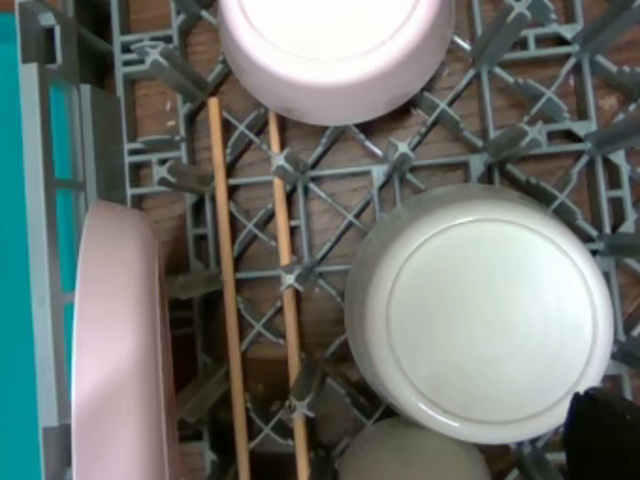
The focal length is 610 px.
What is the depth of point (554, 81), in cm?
31.9
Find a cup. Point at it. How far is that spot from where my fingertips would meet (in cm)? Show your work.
Where the fingertips would meet: pixel (275, 419), depth ≈ 9.5 cm
Cup: pixel (477, 290), depth ≈ 24.3 cm
Forward = object depth - fingertip depth = 24.3 - 9.5 = 14.8 cm
Right of the fingertips ≈ 8.0 cm
Down from the fingertips ≈ 0.3 cm
Distance = √(forward² + right² + down²) = √(14.8² + 8.0² + 0.3²) = 16.8 cm
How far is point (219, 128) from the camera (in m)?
0.336
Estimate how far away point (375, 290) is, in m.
0.251
